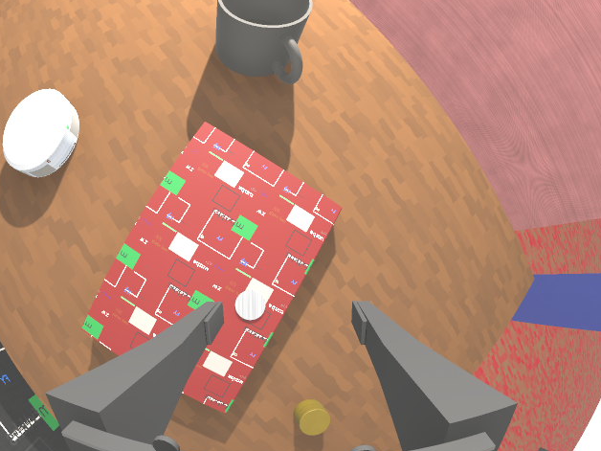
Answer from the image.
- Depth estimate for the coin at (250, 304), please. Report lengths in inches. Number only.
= 9.0
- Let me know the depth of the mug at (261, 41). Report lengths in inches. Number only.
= 8.9
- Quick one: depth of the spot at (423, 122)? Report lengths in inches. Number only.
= 13.1
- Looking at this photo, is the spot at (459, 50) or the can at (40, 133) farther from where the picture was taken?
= spot at (459, 50)
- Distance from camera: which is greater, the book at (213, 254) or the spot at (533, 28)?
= spot at (533, 28)
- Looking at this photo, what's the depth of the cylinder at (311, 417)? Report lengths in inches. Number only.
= 9.2
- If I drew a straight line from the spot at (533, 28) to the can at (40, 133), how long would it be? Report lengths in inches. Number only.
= 24.1
